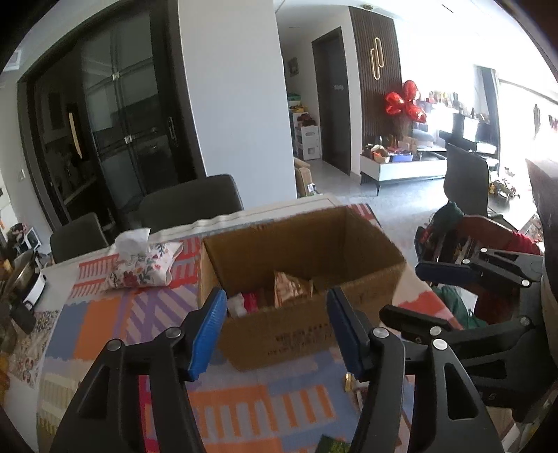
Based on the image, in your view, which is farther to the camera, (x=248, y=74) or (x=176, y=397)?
(x=248, y=74)

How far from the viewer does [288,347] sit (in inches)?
9.46

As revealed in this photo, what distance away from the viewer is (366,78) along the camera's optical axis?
172.6 cm

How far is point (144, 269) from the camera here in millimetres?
400

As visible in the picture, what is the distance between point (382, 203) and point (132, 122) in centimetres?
234.6

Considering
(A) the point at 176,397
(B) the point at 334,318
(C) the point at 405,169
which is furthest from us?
(C) the point at 405,169

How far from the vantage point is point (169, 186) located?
4.513ft

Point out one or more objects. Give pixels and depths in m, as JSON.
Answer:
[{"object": "floral tissue pouch", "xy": [143, 265], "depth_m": 0.406}, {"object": "open cardboard box", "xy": [303, 335], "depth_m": 0.229}, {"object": "patterned tablecloth", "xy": [105, 321], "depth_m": 0.342}]

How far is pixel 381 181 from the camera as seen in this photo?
6.785 feet

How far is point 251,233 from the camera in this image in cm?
30.3

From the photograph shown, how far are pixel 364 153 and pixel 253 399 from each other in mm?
2489

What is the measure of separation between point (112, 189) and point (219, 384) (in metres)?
1.613

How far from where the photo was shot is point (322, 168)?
122.19 inches

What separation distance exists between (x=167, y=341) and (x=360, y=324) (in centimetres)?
7.9

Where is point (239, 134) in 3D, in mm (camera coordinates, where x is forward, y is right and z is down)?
(1205, -227, -634)

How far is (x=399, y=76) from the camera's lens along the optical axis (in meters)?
1.706

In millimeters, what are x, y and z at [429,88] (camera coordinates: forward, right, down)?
(1811, 2081, -2024)

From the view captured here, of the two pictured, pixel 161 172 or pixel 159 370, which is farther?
pixel 161 172
